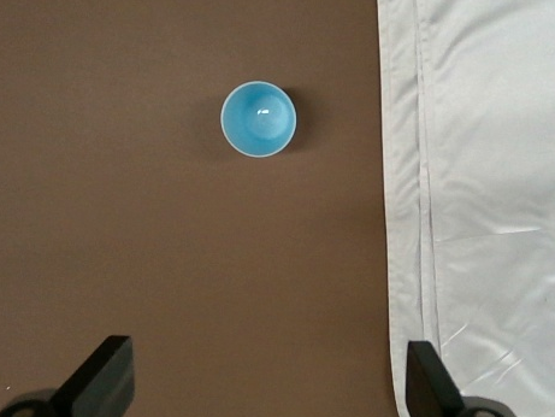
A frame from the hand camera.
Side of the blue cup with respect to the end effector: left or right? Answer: That's left.
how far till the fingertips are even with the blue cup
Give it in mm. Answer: Approximately 396 mm.
